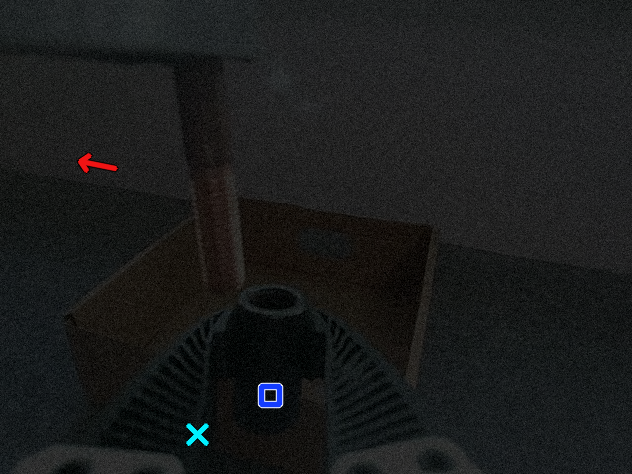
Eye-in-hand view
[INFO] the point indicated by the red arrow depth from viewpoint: 22.5 in.
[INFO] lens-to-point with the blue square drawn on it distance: 4.6 in.
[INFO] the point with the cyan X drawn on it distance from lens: 3.2 in.
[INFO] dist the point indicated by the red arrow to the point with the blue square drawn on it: 22.1 in.
